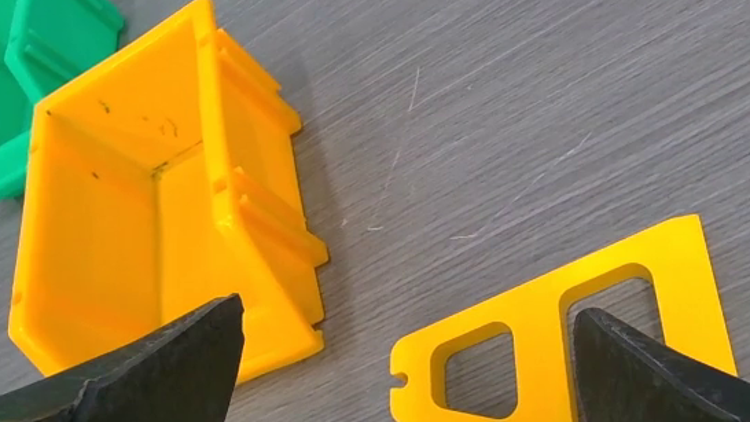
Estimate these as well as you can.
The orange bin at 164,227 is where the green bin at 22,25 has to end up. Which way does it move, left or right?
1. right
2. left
1

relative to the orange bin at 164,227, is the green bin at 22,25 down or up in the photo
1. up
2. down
1

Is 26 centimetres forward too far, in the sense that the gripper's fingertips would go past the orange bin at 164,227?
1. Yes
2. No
1

